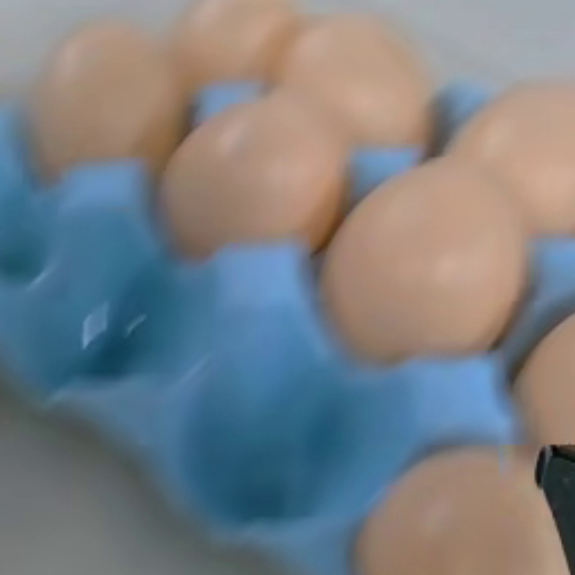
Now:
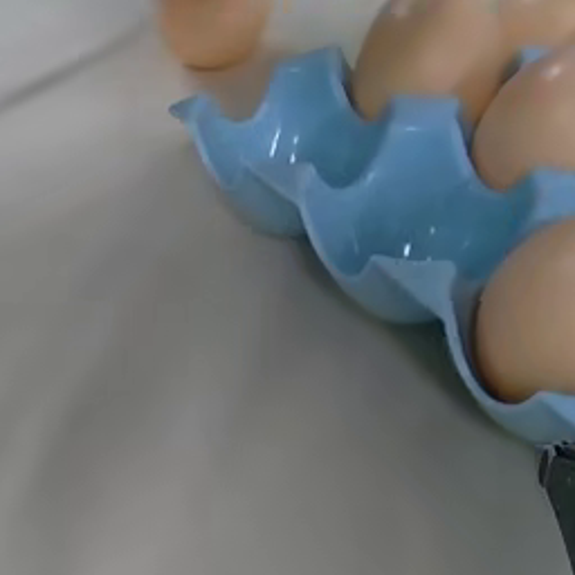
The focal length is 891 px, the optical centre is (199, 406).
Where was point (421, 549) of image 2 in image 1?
out of view
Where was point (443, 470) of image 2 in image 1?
out of view
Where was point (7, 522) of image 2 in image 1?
out of view
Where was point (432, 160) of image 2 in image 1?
[120, 240]
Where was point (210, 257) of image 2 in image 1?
out of view
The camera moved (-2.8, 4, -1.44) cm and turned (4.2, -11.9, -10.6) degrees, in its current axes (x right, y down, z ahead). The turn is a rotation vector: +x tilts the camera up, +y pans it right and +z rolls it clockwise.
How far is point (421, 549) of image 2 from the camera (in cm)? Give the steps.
Match in image 1: out of view, so can't triangulate
Depth ≈ 17.8 cm
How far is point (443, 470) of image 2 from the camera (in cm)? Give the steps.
Match in image 1: out of view, so can't triangulate
Depth ≈ 19.2 cm
